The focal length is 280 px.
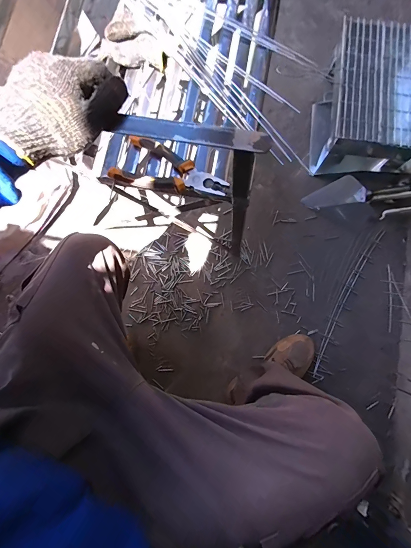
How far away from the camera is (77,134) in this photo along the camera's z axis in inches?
11.93

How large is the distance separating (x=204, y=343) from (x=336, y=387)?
15.84 inches

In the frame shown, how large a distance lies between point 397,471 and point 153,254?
2.866 feet

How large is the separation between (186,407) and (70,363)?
0.576 feet

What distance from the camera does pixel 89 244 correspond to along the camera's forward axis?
483mm

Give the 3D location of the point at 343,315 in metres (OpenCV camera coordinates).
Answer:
(0.406, 0.121, 0.834)

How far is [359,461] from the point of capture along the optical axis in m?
0.318

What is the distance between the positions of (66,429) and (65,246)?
0.274 m

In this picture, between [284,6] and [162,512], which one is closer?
[162,512]

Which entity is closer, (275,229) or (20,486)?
(20,486)

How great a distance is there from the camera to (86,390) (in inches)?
15.19

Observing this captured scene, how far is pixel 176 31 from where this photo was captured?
1.706ft

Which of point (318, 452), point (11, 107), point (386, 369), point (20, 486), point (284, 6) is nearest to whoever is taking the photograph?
point (20, 486)

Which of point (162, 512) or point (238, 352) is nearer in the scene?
point (162, 512)

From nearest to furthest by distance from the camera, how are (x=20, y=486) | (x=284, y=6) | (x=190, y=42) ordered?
(x=20, y=486)
(x=190, y=42)
(x=284, y=6)

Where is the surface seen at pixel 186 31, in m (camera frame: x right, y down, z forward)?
(-0.035, -0.446, 0.520)

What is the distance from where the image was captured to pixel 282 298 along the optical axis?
848 millimetres

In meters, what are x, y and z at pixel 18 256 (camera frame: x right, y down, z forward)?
(-0.569, -0.055, 0.863)

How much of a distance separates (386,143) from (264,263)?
44.5 cm

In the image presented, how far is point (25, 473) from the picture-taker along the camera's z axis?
11.17 inches

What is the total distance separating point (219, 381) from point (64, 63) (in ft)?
2.461

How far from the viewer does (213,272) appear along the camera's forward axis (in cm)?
86.3

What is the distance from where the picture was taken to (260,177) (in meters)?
0.930
